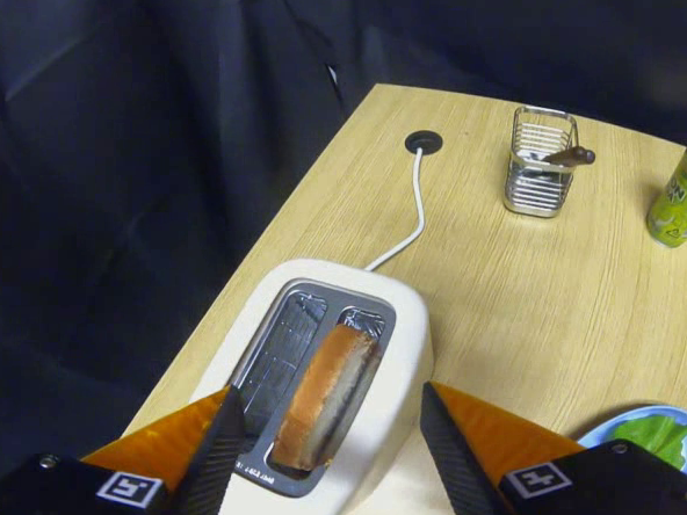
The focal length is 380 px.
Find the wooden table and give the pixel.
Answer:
[539,314]

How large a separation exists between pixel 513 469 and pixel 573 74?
0.693 m

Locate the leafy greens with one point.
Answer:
[655, 436]

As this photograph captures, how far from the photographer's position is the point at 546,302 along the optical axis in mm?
355

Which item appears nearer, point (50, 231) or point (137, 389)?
point (50, 231)

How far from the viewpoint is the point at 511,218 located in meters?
0.417

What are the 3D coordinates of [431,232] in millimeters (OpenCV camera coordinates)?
(103, -33, 437)

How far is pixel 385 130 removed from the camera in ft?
1.812

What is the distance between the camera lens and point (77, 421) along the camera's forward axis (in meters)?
0.591

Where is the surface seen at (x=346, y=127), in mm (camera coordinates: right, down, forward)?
(6, -240, 578)

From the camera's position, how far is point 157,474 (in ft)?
0.251

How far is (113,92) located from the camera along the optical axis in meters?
0.496

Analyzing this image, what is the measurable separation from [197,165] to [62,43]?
40.3 cm

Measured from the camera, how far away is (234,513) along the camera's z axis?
169 millimetres

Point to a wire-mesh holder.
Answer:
[541,164]

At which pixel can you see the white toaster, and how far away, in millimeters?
(400, 363), 199 millimeters

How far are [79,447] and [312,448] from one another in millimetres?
814

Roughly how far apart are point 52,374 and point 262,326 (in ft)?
2.024

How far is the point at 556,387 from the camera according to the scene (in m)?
0.306

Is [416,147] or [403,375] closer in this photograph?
[403,375]

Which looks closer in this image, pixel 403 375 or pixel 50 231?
pixel 403 375
